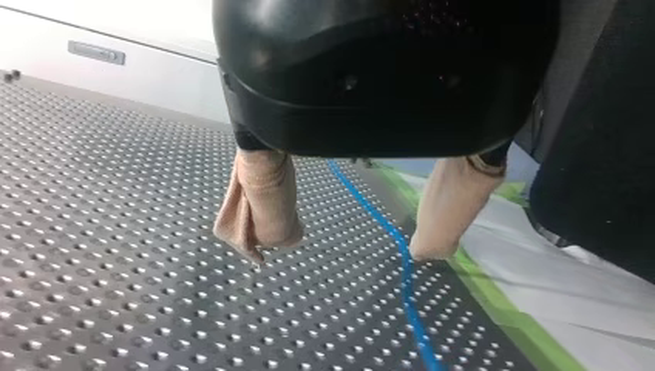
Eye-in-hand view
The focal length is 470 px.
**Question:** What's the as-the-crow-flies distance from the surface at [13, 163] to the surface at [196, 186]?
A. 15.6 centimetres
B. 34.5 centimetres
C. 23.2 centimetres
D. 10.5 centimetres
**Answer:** A.

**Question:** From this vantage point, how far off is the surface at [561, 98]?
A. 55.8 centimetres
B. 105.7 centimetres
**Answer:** B.

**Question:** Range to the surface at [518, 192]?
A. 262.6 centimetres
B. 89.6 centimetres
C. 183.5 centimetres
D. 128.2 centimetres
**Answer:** B.

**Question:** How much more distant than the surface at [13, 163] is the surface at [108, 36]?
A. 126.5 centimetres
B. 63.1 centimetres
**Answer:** B.

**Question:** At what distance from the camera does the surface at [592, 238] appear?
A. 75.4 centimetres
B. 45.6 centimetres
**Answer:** A.

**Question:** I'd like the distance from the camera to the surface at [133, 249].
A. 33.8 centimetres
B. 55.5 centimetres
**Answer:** A.

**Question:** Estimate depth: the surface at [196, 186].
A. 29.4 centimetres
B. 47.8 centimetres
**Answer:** B.

